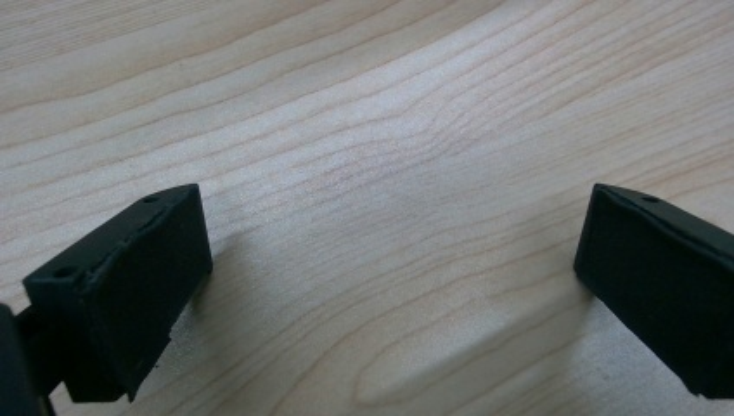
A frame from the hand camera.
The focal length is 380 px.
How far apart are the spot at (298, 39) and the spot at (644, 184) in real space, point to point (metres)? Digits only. 0.117
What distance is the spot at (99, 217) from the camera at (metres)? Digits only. 0.102
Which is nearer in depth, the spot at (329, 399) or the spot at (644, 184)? spot at (329, 399)
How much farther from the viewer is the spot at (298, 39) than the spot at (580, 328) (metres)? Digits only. 0.034
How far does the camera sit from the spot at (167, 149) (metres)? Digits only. 0.110
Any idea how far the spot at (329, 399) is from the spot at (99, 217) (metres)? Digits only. 0.078
